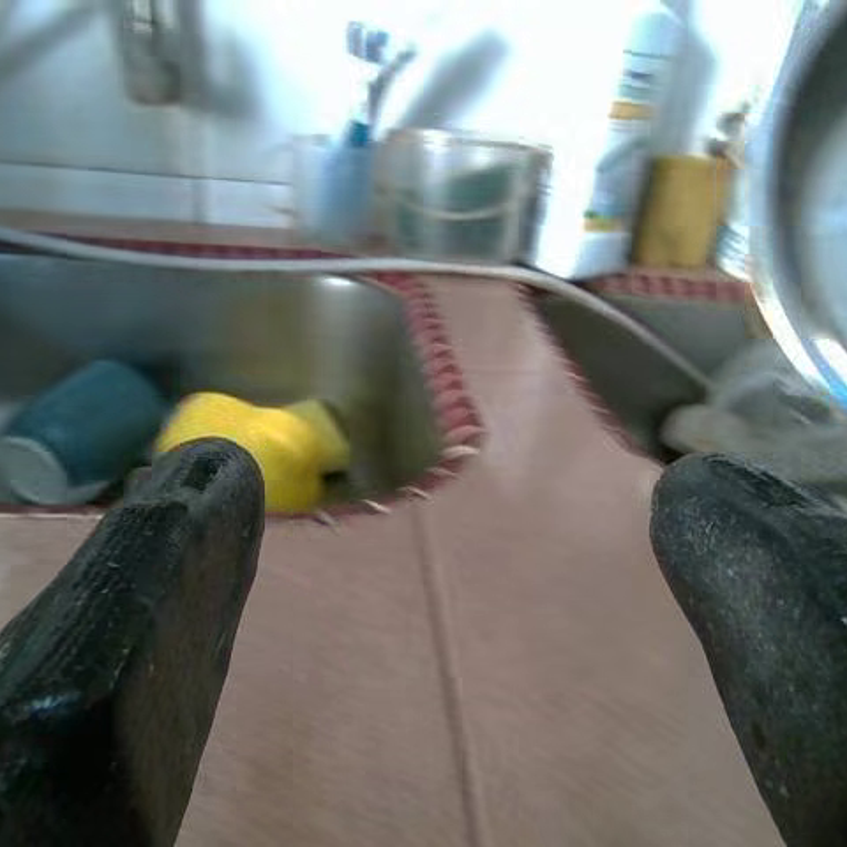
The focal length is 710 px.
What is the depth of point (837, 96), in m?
0.170
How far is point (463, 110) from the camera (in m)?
0.576
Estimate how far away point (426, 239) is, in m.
0.511
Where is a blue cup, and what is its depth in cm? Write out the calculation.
Location: (85, 431)
Edge pixels: (19, 496), (140, 375)
Size in the image = sqrt((140 - 19)^2 + (496 - 375)^2) = 171 px
True size: about 11.4 cm
Depth = focal length * true size / size in the image = 710 * 11.4 / 171 = 47.3 cm
